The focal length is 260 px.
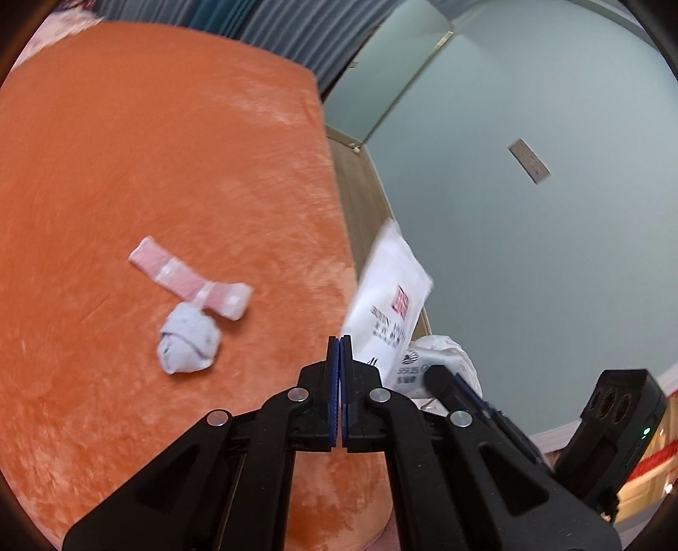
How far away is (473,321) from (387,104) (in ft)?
5.776

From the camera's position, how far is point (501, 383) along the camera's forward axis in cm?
87.7

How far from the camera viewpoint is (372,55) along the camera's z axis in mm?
1397

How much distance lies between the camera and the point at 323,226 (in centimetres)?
46.9

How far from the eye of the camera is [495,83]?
1007 millimetres

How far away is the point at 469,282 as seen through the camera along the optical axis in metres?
1.108

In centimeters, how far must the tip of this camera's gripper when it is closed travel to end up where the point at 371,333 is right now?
2.0

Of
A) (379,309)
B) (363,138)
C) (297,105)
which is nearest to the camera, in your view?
(379,309)

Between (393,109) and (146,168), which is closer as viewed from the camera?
(146,168)

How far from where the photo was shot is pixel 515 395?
0.810m

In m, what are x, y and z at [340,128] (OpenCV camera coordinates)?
(0.010, -1.212, 1.909)

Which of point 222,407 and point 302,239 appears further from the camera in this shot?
point 302,239

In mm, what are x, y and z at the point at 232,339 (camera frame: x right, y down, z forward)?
(-123, 73, 277)

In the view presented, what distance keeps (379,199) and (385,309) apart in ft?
5.443

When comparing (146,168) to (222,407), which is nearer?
(222,407)

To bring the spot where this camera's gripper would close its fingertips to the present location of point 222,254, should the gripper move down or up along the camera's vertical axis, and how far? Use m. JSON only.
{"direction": "up", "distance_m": 0.062}

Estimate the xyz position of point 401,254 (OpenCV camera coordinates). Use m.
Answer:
(0.038, -0.013, 0.157)

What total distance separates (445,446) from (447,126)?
1686 mm

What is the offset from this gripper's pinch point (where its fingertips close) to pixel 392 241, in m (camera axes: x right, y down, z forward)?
(0.032, -0.055, 0.024)

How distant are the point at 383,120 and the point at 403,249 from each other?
2122 mm

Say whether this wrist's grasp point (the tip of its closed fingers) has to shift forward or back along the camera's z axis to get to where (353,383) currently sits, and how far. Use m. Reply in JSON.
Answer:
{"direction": "back", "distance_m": 0.041}

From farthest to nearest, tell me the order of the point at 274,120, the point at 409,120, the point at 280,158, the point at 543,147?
1. the point at 409,120
2. the point at 543,147
3. the point at 274,120
4. the point at 280,158

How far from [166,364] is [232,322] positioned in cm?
10.3

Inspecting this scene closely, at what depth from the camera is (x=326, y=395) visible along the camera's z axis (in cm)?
8.4

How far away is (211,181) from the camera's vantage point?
0.371 metres

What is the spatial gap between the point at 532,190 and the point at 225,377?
1255 millimetres

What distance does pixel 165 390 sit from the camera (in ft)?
0.665
